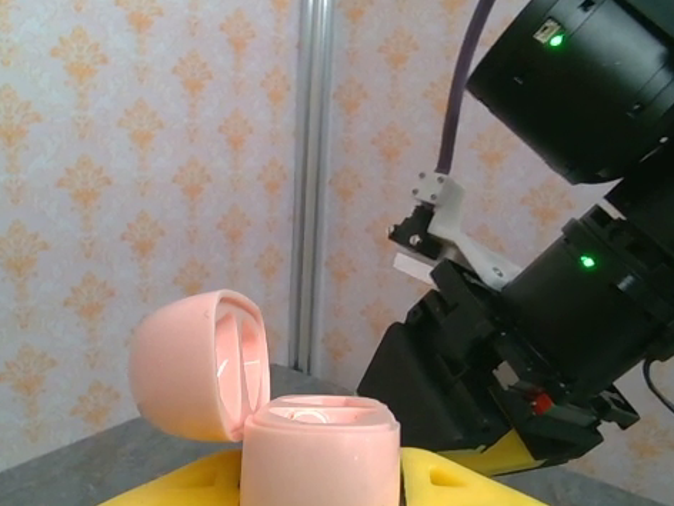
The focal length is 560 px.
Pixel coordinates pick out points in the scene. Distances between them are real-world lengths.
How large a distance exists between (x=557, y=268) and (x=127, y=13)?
1.783 feet

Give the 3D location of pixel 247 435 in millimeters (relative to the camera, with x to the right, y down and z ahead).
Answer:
(-11, 22, 67)

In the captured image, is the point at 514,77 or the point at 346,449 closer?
the point at 346,449

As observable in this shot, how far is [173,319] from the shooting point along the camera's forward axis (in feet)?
0.240

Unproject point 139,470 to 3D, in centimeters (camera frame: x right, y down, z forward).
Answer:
(-20.2, 22.3, 55.6)

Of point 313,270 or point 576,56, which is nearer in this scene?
point 576,56

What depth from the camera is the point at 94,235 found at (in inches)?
23.36

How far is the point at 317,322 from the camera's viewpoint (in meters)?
0.875

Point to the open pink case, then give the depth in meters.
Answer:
[316, 503], 0.061 meters

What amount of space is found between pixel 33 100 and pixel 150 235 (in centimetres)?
19.1

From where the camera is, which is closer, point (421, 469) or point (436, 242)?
point (421, 469)

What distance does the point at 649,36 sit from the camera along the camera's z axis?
0.191 meters

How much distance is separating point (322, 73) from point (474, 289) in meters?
0.638

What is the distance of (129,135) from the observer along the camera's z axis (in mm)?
611

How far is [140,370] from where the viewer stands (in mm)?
72

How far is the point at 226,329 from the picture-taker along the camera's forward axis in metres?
0.082

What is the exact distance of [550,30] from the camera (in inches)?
7.53

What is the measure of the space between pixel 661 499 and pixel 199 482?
0.707m
